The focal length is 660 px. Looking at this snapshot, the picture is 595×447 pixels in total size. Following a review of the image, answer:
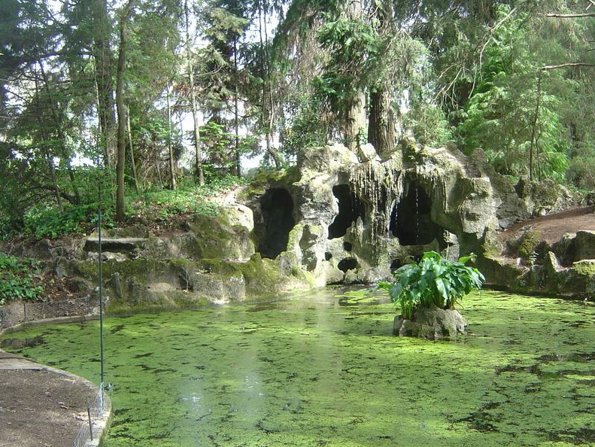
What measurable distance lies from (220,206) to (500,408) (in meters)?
9.19

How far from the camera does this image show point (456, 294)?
24.9 ft

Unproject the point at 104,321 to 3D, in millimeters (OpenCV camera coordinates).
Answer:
(-2744, 1403, 9503)

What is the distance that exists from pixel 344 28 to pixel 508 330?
31.7 ft

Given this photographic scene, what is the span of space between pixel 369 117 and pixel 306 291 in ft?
21.0

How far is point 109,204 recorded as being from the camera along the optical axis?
1309 centimetres

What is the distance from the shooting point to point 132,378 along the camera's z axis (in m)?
6.22

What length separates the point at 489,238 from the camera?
503 inches

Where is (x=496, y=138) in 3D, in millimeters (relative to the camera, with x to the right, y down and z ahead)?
(5019, -2137, 16631)

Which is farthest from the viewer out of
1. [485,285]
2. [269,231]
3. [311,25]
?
[311,25]

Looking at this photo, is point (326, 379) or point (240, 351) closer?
point (326, 379)

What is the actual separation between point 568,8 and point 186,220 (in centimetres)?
1156

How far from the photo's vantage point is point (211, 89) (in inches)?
797

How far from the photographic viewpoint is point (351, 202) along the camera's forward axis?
14883mm

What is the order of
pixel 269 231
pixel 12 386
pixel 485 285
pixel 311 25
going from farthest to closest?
pixel 311 25 → pixel 269 231 → pixel 485 285 → pixel 12 386

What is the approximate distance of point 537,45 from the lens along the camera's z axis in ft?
56.8

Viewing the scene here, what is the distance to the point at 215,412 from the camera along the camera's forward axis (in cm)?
507

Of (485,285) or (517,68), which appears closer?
(485,285)

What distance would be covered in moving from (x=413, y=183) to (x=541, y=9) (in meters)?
4.22

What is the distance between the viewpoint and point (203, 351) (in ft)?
23.8

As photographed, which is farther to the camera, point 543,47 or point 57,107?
point 543,47

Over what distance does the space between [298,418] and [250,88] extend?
1725 centimetres

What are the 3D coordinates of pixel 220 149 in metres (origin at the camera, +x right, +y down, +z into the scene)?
(-2.20, -2.12, 19.19)
